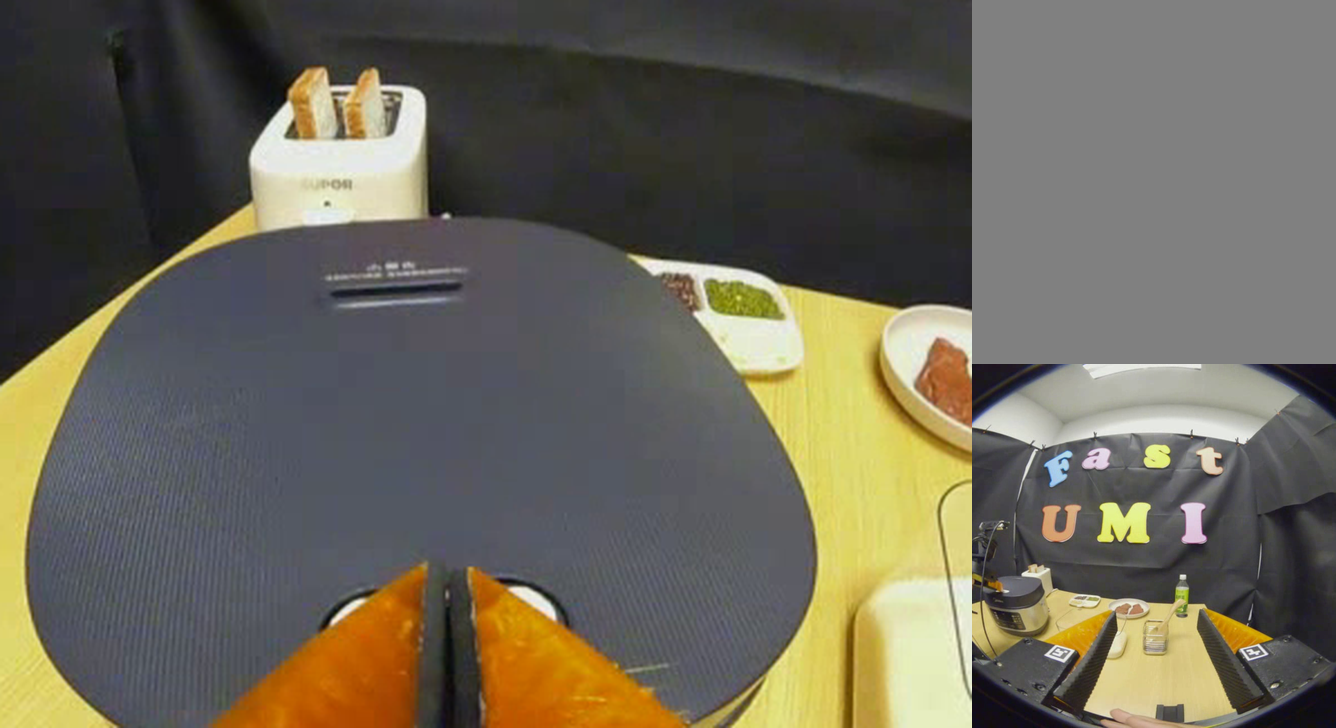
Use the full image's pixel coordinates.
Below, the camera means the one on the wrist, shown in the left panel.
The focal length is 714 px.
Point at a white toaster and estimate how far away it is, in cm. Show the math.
Location: (339, 169)
Edges: (249, 164), (425, 149)
Size in the image = √((425 - 249)² + (164 - 149)²) = 177 px
Actual size ≈ 11.8 cm
Distance from the camera = focal length · actual size / size in the image = 714 · 11.8 / 177 = 47.6 cm
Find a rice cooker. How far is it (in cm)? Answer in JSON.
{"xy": [415, 444], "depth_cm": 17.5}
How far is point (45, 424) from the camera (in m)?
0.411
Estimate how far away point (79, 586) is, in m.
0.132
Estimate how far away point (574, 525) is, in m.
0.155
